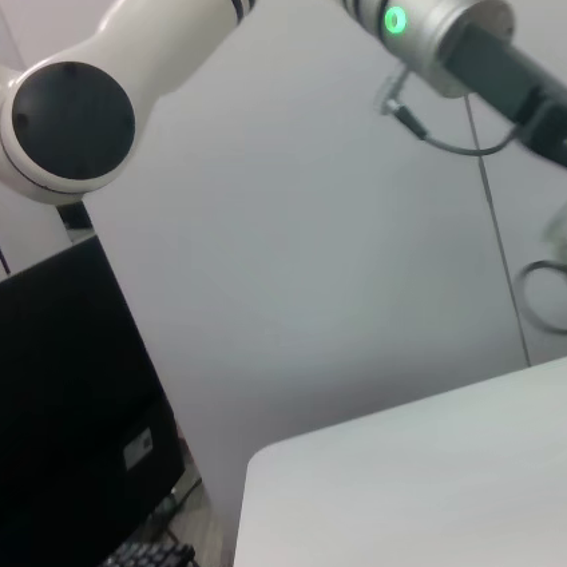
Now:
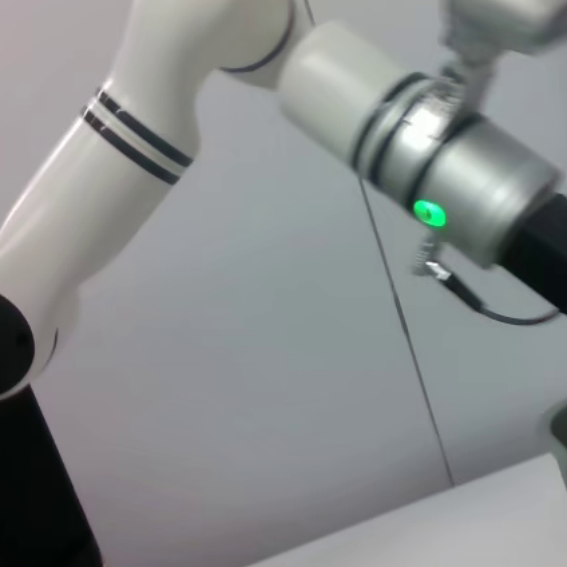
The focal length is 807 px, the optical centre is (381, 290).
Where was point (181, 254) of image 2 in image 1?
[250, 109]
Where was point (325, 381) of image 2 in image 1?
[399, 252]
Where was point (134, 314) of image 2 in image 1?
[202, 172]
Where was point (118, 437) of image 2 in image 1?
[187, 298]
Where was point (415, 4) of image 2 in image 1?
out of view
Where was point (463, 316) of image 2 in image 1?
[552, 187]
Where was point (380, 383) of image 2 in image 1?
[457, 256]
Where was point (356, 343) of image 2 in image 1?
[433, 212]
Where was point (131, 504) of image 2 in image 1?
[201, 365]
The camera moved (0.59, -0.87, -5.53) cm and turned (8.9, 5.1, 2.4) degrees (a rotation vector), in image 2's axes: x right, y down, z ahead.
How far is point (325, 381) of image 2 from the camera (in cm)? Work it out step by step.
Same point in image 1: (399, 252)
Lens distortion: small
With the camera's turn undone = (399, 252) rotated by (-8.9, -5.1, -2.4) degrees = (328, 379)
Parallax in x = 328 − 325 = 3 px, too small to triangulate
Estimated depth ≈ 90.2 cm
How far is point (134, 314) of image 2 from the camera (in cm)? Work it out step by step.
Same point in image 1: (202, 172)
Lens distortion: small
With the camera's turn undone = (202, 172) rotated by (-8.9, -5.1, -2.4) degrees = (125, 306)
Parallax in x = 125 − 134 = -9 px, too small to triangulate
Estimated depth ≈ 87.4 cm
